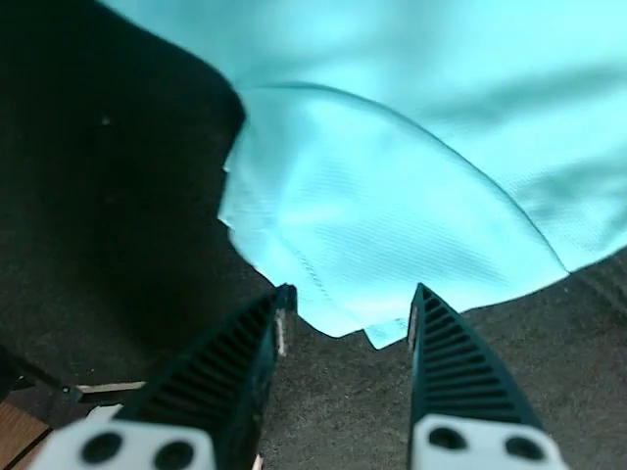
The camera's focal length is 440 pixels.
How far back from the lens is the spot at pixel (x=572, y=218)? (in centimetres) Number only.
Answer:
17.8
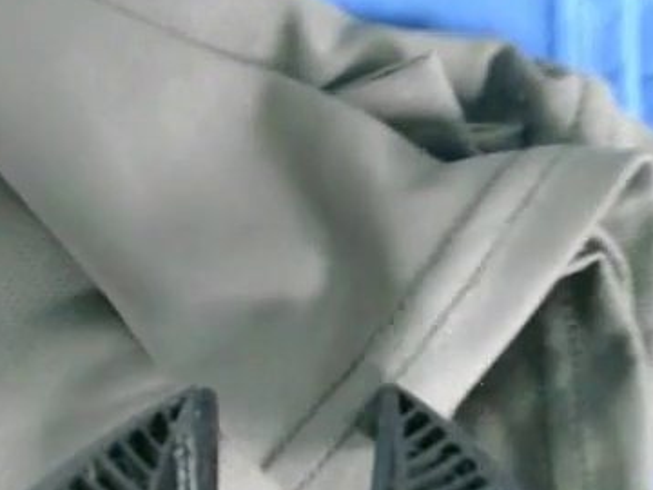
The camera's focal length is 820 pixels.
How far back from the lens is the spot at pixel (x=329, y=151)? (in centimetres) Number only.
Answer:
15.2
